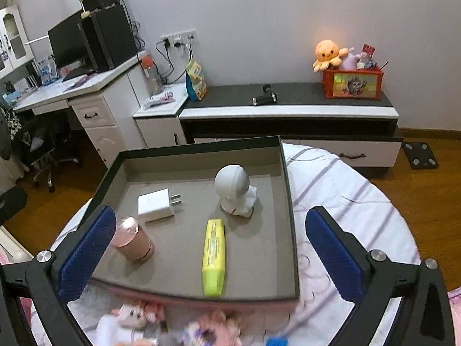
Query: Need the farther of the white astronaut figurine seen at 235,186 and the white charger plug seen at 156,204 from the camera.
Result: It's the white charger plug.
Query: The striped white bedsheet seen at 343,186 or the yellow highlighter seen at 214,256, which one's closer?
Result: The yellow highlighter sits closer.
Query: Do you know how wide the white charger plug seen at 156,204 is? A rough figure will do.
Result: I'd say 0.04 m.
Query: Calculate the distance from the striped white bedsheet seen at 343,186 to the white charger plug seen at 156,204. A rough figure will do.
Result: About 0.27 m apart.
